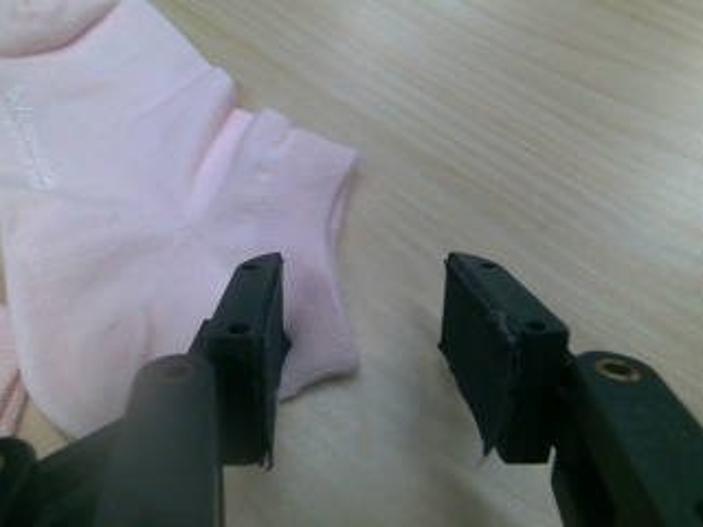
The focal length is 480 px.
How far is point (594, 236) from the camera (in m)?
0.13
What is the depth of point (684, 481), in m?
0.05
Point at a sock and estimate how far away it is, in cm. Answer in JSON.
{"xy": [152, 185], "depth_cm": 13.9}
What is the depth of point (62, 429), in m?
0.10
